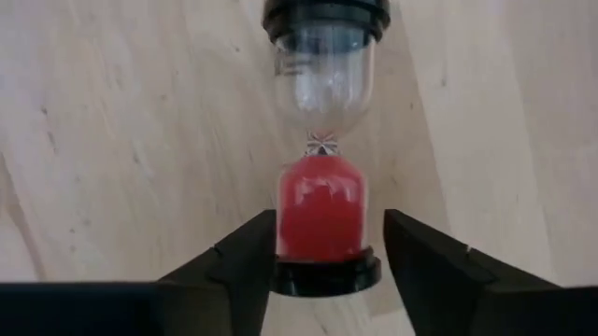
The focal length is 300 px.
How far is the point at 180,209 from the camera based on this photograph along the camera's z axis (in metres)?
0.135

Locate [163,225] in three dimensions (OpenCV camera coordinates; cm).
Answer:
(-6.1, 2.5, 13.5)

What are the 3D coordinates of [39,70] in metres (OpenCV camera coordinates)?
(-0.111, -0.042, 0.128)

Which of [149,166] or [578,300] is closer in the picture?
[578,300]

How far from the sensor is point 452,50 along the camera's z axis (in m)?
0.136

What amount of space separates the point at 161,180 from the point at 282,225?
6.7cm

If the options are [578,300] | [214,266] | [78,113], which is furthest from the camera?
[78,113]

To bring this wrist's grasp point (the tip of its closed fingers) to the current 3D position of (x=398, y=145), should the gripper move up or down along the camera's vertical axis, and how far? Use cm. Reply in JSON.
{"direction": "up", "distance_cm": 3.0}

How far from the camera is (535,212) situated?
143 millimetres

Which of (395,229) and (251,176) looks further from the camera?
(251,176)

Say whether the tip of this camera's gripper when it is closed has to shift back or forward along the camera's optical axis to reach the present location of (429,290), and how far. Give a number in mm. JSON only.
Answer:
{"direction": "back", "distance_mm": 34}

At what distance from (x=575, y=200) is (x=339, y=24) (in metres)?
0.144

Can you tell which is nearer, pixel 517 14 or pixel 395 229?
pixel 395 229

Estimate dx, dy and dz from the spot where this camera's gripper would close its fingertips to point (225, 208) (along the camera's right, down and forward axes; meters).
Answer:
(-0.044, -0.001, 0.027)

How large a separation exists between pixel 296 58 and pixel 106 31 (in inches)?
3.61

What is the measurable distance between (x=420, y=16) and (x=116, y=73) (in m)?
0.135

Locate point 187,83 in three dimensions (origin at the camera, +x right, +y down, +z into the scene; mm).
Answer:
(-49, -37, 131)

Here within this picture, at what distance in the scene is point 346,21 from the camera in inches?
3.61

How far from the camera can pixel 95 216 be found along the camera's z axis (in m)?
0.133

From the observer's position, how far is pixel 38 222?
0.433 ft

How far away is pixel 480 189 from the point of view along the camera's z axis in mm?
141

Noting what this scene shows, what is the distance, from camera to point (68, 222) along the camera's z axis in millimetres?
133

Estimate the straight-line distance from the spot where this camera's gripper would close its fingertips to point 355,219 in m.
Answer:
0.015

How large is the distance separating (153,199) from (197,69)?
0.198 feet

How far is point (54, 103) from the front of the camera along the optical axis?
129 millimetres

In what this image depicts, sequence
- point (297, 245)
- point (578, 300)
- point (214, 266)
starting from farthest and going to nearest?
point (297, 245)
point (214, 266)
point (578, 300)

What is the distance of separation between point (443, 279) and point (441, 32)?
0.113m
